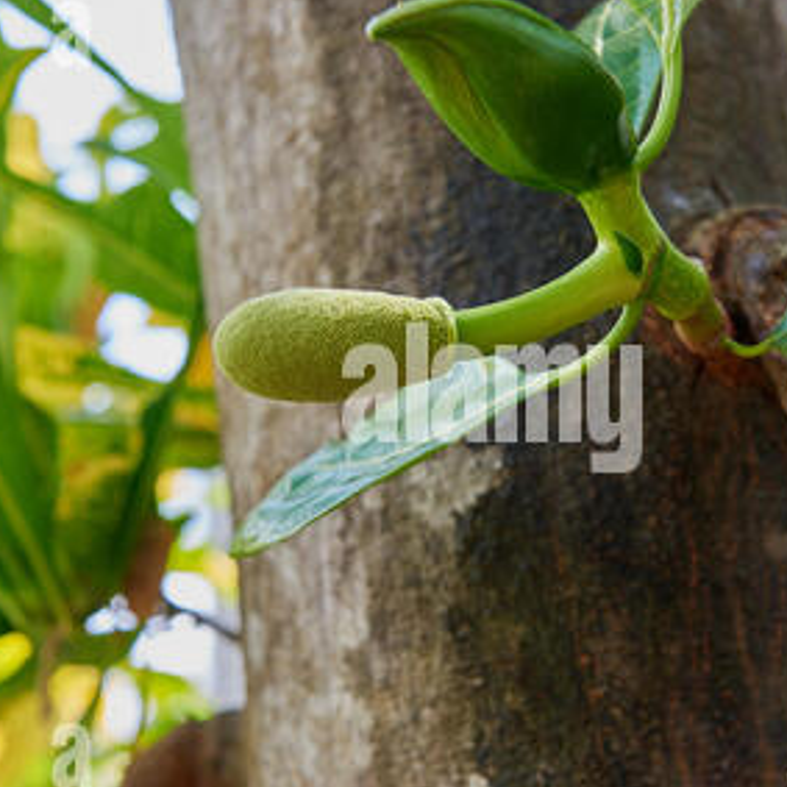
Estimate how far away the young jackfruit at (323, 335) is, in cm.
29.3
